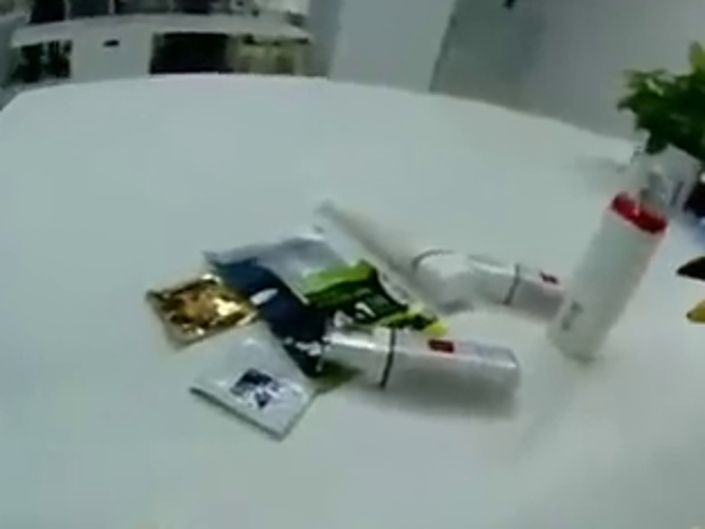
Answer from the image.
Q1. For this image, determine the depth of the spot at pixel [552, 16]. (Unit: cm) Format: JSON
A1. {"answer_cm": 255.3}

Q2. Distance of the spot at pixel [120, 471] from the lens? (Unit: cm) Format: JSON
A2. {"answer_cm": 19.8}

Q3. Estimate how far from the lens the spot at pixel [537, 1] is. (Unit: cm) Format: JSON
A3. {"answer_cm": 263.5}

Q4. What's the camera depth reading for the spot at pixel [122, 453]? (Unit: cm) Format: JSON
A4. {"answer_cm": 20.7}

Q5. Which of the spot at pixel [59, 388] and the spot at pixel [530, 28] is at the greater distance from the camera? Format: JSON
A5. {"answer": "spot at pixel [530, 28]"}

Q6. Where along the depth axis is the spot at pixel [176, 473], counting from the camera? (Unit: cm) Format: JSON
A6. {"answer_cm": 20.5}

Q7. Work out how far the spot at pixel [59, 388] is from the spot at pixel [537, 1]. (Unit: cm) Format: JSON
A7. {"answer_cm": 330.3}

